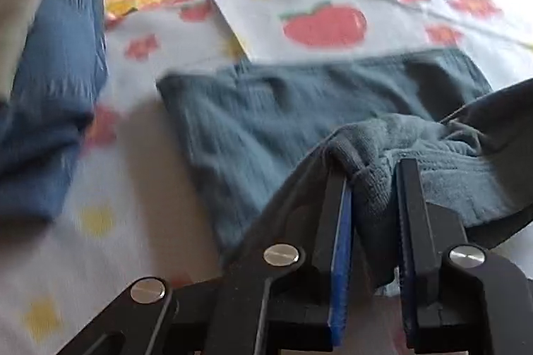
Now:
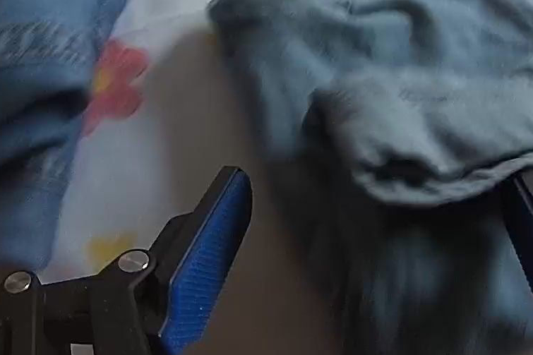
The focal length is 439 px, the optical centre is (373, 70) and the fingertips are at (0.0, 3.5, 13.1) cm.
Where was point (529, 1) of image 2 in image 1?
[358, 72]
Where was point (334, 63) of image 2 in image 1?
[227, 112]
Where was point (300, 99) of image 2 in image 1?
[204, 131]
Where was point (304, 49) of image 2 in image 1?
[210, 103]
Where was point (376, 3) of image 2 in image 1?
[254, 78]
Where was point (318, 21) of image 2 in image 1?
[218, 88]
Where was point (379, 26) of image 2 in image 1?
[253, 92]
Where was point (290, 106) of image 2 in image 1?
[198, 135]
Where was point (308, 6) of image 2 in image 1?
[212, 80]
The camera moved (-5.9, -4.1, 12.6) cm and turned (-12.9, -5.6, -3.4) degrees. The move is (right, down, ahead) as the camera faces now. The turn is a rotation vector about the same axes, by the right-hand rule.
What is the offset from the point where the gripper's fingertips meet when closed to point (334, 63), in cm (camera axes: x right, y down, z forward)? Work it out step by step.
In image 1: (227, 112)
Lens distortion: too large to triangulate
Depth by eye: about 17.4 cm
Right of the camera = (x - centre x) * depth / focal length = (334 - 373) * 17.4 / 439 = -1.5 cm
Down from the camera = (y - centre y) * depth / focal length = (63 - 70) * 17.4 / 439 = -0.3 cm
Offset = (right, down, depth) - fingertips = (-1.5, -0.3, 17.4) - (0.0, 3.5, 13.1) = (-1.5, -3.8, 4.3) cm
Between the fingers? no
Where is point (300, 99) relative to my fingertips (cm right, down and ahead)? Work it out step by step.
In image 1: (204, 131)
Lens distortion: noticeable, but triangulation still works here
Corrected for the turn = (204, 131) rotated by (12.9, 5.6, 3.4) degrees = (252, 23)
Shift in y = 23 - 99 = -76 px
Pixels from centre = 23 - 70 = -47 px
Depth = (focal length * move down - pixels from centre * move ahead) / shift = (439 * (-4.1) - (-47) * 12.6) / (-76) = (-1799.9 - (-592.2)) / (-76) = -1207.7 / (-76) = 15.9 cm
Right of the camera = (x - centre x) * depth / focal length = (300 - 373) * 15.9 / 439 = -2.6 cm
Down from the camera = (y - centre y) * depth / focal length = (99 - 70) * 15.9 / 439 = 1.1 cm
Offset = (right, down, depth) - fingertips = (-2.6, 1.1, 15.9) - (0.0, 3.5, 13.1) = (-2.6, -2.4, 2.8) cm
Between the fingers? no
